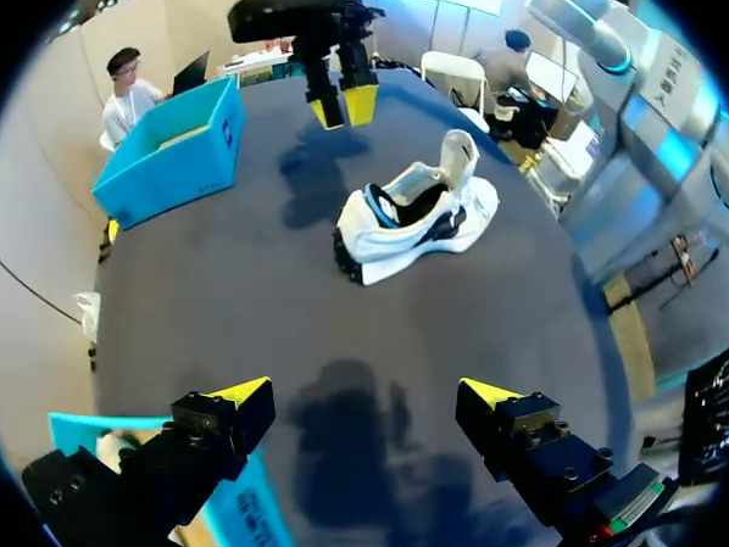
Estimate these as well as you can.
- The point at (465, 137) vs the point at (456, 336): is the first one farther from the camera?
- no
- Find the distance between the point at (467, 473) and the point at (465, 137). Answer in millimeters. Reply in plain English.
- A straight line from the point at (467, 473) to the point at (465, 137) would be 415 mm long.
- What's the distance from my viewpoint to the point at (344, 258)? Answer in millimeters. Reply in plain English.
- The range from the camera to the point at (344, 258) is 342 mm.
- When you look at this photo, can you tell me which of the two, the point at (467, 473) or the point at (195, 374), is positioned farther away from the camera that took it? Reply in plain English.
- Out of the point at (467, 473) and the point at (195, 374), the one further from the camera is the point at (195, 374).
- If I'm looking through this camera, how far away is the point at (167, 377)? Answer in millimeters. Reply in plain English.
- The depth of the point at (167, 377) is 265 mm.
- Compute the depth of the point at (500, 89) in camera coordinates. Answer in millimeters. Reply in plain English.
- The estimated depth of the point at (500, 89) from the camera is 1454 mm.
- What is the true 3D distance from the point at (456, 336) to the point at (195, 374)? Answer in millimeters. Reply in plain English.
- The segment joining the point at (456, 336) and the point at (195, 374) has a length of 356 mm.
